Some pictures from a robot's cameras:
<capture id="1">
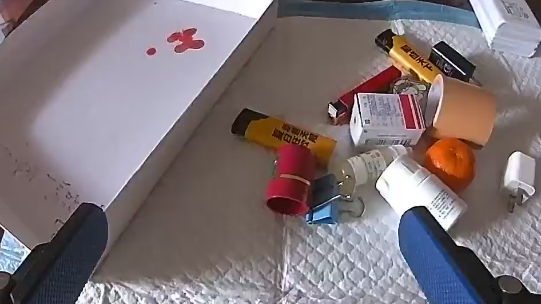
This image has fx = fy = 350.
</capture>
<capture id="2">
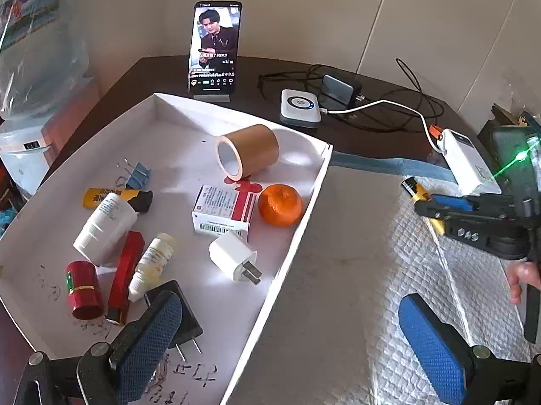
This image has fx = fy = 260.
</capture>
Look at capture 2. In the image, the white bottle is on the left.
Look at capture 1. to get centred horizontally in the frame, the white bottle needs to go left.
